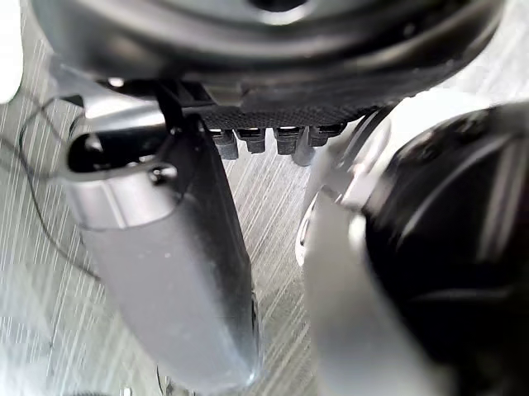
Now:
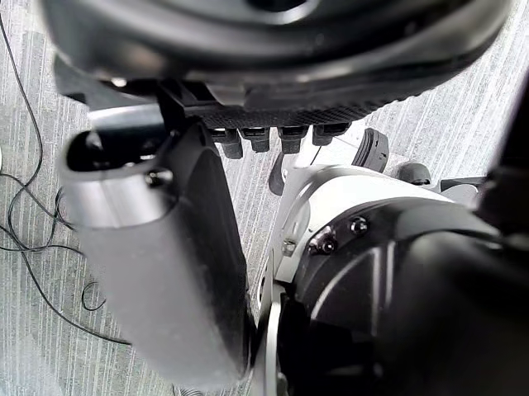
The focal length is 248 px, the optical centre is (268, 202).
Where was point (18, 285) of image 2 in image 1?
[19, 210]
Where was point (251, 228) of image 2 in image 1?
[261, 197]
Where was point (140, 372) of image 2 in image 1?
hidden
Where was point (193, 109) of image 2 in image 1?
on the gripper
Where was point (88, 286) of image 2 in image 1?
hidden
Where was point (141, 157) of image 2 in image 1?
on the gripper
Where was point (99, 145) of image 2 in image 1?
on the gripper
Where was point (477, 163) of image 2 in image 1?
hidden
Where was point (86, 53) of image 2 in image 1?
on the gripper
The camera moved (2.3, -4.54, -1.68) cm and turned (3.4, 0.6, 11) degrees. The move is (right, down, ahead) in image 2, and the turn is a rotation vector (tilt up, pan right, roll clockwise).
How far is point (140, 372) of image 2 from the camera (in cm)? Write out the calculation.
Match in image 1: hidden, so can't triangulate
Depth by eye ≈ 83.5 cm
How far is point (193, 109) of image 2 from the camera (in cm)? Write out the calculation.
Match in image 1: it moves with the camera, so can't triangulate
Depth by eye ≈ 6.9 cm
